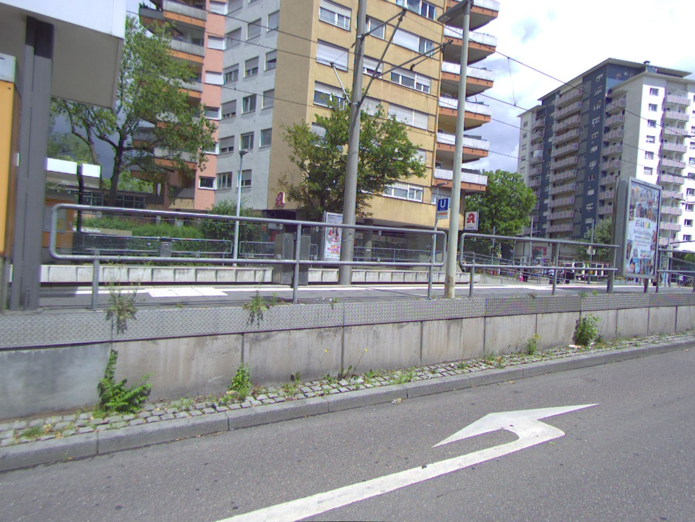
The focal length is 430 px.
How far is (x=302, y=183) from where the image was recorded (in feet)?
80.9

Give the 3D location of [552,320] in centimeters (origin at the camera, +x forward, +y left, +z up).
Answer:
(719, -344, -95)

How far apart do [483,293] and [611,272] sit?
3532mm

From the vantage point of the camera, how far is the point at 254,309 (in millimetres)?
4455

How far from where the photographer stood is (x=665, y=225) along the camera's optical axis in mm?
78818

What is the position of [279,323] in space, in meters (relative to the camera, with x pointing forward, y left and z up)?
(4.58, 0.74, -0.65)

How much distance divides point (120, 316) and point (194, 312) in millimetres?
644

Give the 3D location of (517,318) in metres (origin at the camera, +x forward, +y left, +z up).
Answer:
(6.67, -2.64, -0.86)

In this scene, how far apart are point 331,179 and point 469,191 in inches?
637

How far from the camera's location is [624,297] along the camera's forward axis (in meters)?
8.31

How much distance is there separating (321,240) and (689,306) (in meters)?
11.7

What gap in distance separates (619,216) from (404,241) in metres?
27.5

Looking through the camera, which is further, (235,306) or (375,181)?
(375,181)

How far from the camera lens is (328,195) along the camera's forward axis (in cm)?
2624

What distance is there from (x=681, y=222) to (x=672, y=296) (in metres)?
90.1

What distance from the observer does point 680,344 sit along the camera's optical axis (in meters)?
8.29

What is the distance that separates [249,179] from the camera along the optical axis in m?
32.3

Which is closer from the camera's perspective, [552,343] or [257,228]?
[552,343]

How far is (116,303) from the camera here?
3.81 meters

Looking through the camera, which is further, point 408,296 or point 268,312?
point 408,296

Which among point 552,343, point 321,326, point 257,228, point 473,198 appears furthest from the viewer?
point 473,198

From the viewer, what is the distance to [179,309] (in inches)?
160

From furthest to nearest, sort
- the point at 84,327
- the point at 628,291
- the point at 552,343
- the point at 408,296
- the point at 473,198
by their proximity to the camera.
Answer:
the point at 473,198, the point at 628,291, the point at 552,343, the point at 408,296, the point at 84,327
